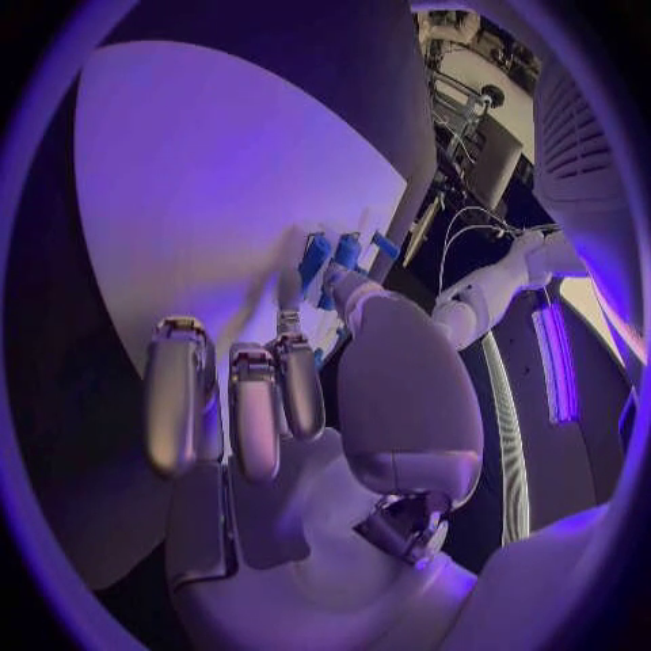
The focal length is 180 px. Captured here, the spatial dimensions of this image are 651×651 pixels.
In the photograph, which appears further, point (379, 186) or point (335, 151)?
point (379, 186)

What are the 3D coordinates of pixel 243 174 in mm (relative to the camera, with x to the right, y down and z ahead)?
(-35, -55, 68)

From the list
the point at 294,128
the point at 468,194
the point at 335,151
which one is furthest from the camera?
the point at 468,194

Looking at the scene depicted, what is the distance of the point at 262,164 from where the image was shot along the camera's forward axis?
0.073 m

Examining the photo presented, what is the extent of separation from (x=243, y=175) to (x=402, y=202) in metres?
0.346

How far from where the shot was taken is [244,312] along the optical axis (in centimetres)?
12.2

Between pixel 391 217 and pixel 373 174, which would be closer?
pixel 373 174

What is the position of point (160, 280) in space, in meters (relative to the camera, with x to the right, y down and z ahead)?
(-0.070, -0.016, 0.060)

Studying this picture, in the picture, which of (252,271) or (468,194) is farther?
(468,194)

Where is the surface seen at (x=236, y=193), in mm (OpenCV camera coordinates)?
(-39, -49, 71)

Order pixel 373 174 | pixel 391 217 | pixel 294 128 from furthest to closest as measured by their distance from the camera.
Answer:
pixel 391 217 → pixel 373 174 → pixel 294 128

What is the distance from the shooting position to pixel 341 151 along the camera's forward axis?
0.351 ft

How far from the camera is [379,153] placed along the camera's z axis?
14.6 cm

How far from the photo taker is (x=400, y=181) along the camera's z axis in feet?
0.772

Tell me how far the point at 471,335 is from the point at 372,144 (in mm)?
355

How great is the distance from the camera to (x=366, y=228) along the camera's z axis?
0.220 meters

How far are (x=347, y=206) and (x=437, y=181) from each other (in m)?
0.724

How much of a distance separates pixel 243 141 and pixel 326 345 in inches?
13.70

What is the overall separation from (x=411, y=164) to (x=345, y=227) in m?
0.205

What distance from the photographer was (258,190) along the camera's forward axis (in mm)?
79

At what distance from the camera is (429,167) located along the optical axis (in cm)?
36.4

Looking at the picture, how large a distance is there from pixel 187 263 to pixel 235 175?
0.126 ft

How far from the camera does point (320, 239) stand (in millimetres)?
125
